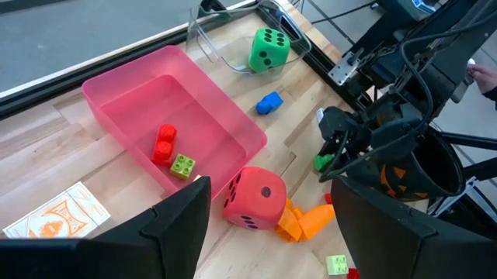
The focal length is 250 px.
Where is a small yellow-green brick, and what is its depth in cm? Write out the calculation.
Pixel: (182, 167)
Edge pixels: (177, 176), (187, 157)
Size in the image = √((187 - 177)² + (176 - 157)²) = 21 px
Actual size ≈ 3.5 cm
Depth = focal length × actual size / size in the image = 250 × 3.5 / 21 = 41.7 cm
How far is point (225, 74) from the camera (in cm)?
57.6
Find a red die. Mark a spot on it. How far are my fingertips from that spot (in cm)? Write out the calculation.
Where the fingertips would meet: pixel (273, 185), depth ≈ 11.0 cm
Red die: pixel (256, 194), depth ≈ 38.4 cm
Ahead = object depth - fingertip depth = 38.4 - 11.0 = 27.4 cm
Right of the fingertips ≈ -0.1 cm
Down from the fingertips ≈ 6.1 cm
Total distance = √(ahead² + right² + down²) = √(27.4² + (-0.1)² + 6.1²) = 28.1 cm
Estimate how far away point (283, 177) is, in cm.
51.6
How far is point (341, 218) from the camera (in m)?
0.097
